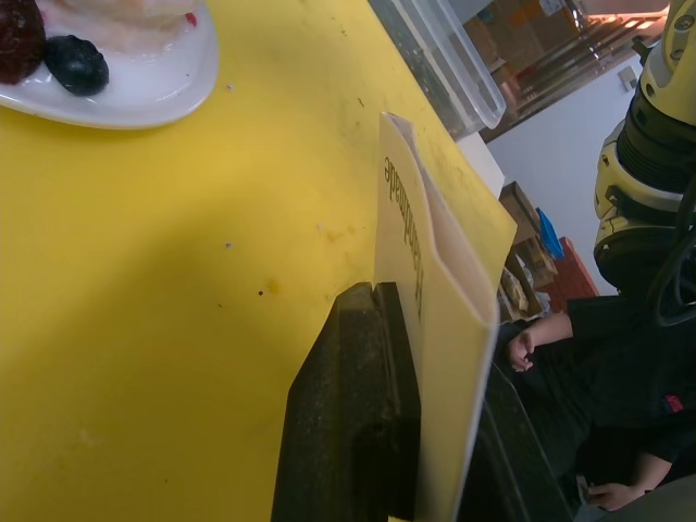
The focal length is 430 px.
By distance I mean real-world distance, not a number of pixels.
- the point at column 212, row 173 ↔ the point at column 211, row 281 distance: 44 millimeters
- the point at column 612, row 216 farther than the point at column 139, row 21 by: 149 millimeters
- distance from camera to the point at column 212, row 173: 150 millimeters
- further back: the point at column 100, row 485 or the point at column 211, row 281: the point at column 211, row 281
- the point at column 98, row 145 distance from lens: 123 millimeters
- viewer distance to the point at column 327, row 245: 184 millimeters
